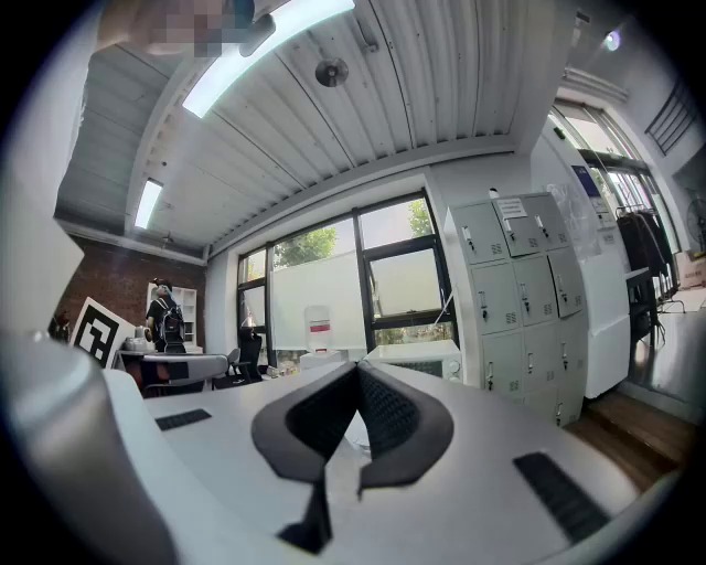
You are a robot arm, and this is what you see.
| the spot at pixel (324, 168) depth | 1.8 m |
| the spot at pixel (324, 168) distance from the spot at pixel (350, 352) | 2.3 m |
| the spot at pixel (281, 256) camera depth | 2.7 m |
| the spot at pixel (265, 257)-the spot at pixel (385, 221) closer to camera | the spot at pixel (385, 221) |
